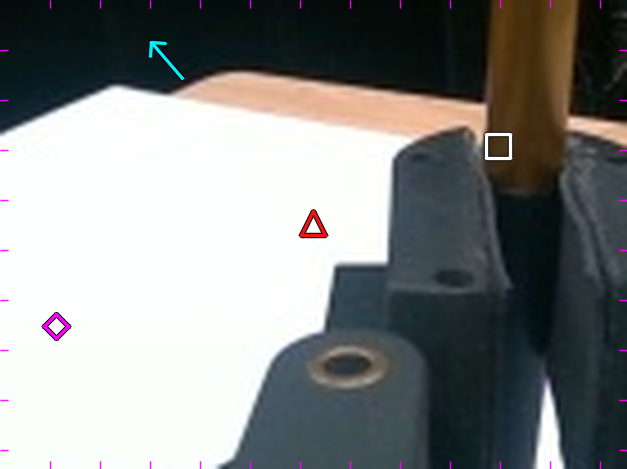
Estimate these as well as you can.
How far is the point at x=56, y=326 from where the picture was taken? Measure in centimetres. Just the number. 41.3
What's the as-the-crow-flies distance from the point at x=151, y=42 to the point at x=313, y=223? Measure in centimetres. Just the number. 121.8
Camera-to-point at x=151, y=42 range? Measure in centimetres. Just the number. 160.8
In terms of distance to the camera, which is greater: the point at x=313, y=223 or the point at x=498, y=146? point at x=313, y=223
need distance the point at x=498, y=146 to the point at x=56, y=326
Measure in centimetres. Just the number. 33.8
